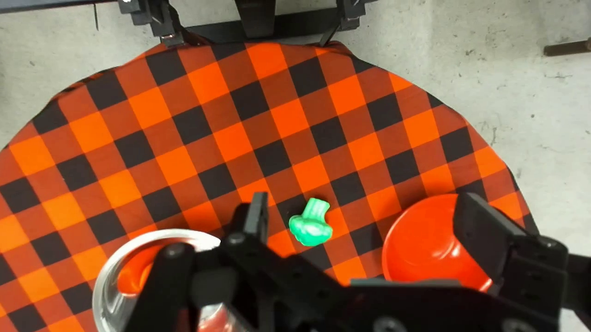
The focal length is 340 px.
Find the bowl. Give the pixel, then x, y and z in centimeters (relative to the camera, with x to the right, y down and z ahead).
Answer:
(102, 290), at (-23.6, 15.0, 41.3)

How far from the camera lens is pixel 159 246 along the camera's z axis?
17.92 inches

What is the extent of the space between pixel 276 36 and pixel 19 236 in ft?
2.544

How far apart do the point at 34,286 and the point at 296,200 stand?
1.262ft

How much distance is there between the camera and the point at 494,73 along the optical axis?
110.2 cm

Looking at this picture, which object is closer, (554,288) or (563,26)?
(554,288)

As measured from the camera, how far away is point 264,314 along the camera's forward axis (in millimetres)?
99

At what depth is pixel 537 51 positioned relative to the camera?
43.18 inches

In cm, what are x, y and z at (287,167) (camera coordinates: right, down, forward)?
(-1.2, 0.0, 46.0)

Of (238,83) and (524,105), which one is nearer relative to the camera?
(238,83)

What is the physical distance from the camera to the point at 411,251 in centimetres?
46.5

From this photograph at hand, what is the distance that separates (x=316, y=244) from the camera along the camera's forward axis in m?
0.443

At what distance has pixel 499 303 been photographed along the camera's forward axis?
7.9cm

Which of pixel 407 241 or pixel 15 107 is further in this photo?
pixel 15 107

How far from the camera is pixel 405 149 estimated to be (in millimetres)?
463

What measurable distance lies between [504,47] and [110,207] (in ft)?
3.927

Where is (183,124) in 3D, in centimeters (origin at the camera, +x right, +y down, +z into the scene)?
(-14.6, -5.6, 43.9)

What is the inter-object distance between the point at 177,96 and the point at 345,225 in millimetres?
286
